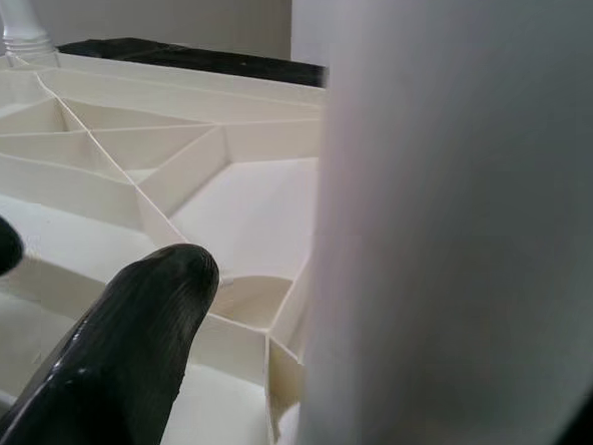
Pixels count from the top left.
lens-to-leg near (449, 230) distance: 5.4 cm
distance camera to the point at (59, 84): 35.0 cm
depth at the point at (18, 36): 40.2 cm
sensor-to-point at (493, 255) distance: 5.2 cm
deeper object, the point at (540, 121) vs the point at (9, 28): The point at (9, 28)
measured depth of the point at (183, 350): 7.7 cm
